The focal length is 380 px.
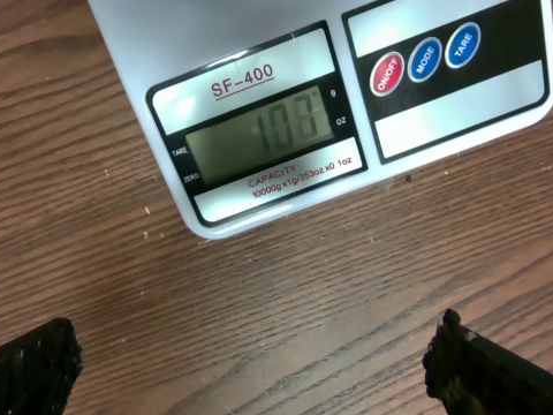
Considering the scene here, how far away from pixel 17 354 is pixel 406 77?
5.55 inches

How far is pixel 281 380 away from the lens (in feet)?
0.581

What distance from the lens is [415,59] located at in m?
0.136

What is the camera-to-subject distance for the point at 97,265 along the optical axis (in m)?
0.161

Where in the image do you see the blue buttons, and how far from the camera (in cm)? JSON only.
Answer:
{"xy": [424, 58], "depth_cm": 13.6}

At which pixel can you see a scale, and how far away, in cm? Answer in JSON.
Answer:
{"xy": [236, 46], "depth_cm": 12.9}

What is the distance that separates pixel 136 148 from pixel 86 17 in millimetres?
53

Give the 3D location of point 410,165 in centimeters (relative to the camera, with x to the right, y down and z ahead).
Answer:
(5.2, -1.6, 14.8)

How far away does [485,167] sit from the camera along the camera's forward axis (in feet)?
0.541

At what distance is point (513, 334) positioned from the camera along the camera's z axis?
18.1cm

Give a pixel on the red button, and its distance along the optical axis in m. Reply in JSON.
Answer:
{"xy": [388, 75], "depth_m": 0.137}

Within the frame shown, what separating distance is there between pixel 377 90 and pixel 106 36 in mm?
97

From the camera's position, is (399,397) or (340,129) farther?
(399,397)

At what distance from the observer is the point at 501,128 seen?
14.7 centimetres

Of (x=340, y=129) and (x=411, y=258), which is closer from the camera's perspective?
(x=340, y=129)

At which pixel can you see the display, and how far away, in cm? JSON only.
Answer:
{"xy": [259, 130], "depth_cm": 13.8}

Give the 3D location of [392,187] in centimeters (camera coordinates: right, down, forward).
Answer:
(5.0, -0.9, 16.4)

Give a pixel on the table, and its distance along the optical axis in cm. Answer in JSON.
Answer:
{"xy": [31, 231], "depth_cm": 15.6}

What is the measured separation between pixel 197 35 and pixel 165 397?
15.8 centimetres

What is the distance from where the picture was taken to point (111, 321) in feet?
0.544

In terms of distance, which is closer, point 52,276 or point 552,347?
point 52,276

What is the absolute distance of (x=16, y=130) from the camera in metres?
0.149
